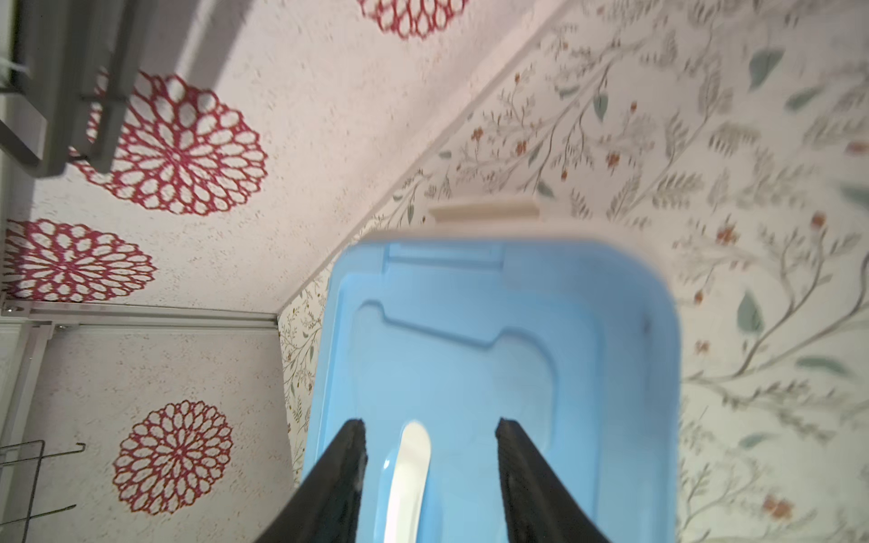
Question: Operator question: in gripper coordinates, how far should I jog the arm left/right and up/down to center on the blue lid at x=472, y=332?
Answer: 2.6 cm right, 2.6 cm down

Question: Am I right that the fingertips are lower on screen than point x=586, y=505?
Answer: no

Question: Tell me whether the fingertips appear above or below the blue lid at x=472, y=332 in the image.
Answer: below

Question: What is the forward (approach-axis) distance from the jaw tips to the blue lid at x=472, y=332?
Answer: 8.0 cm

